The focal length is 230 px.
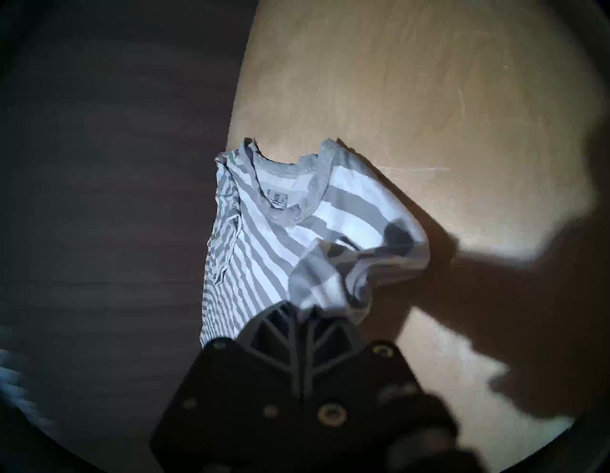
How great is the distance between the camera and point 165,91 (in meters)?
0.745

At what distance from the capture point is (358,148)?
0.162m

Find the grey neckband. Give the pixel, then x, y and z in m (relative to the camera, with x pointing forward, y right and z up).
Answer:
[290,174], at (0.237, -0.012, 0.062)

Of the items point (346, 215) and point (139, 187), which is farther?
point (139, 187)

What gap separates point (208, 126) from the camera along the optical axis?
876 mm

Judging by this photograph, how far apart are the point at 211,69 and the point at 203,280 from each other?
3.203 ft

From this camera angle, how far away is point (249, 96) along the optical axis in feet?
1.196

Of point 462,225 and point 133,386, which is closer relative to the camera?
point 462,225

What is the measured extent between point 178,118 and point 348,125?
0.887 meters

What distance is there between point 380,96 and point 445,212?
0.089 metres

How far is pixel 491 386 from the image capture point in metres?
0.085

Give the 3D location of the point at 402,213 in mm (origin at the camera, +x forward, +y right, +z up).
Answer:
(122, 54, 11)

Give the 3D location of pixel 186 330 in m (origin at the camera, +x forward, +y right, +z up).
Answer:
(1.309, -0.684, -0.568)

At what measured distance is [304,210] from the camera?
0.211 m

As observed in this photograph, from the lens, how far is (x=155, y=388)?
1.411 m

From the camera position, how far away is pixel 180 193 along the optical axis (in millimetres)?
950

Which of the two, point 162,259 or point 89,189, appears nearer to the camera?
point 89,189

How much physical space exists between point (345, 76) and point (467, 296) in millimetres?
177
